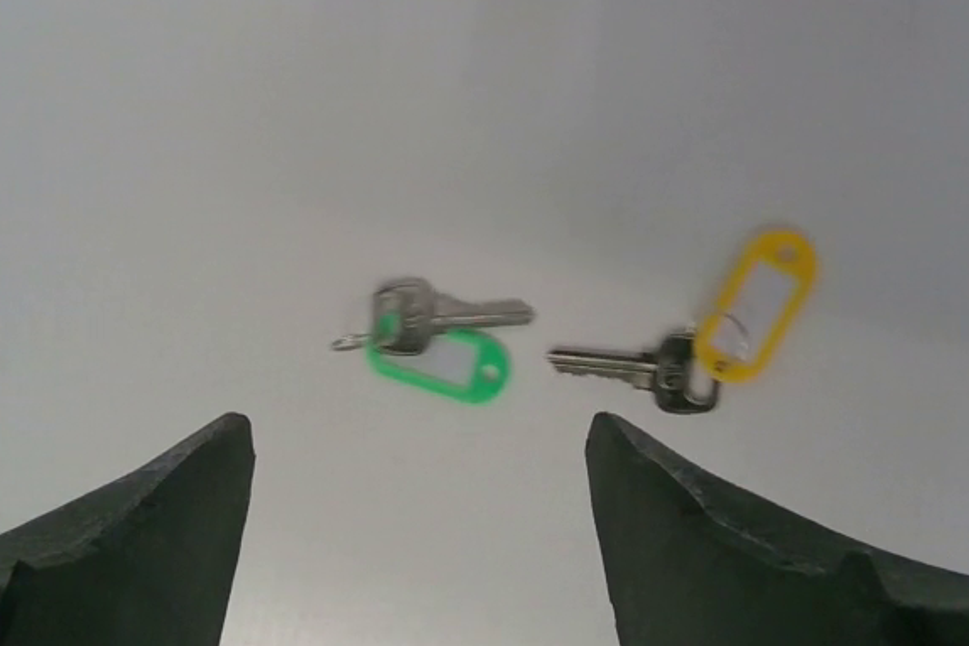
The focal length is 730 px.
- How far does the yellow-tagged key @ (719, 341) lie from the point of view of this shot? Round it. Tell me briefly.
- Measured from the camera, the yellow-tagged key @ (719, 341) is 22 centimetres away.
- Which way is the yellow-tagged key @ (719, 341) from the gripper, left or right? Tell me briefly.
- To bring the tool in line with the yellow-tagged key @ (719, 341), nudge it right.
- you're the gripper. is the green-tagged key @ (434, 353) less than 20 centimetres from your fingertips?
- Yes.
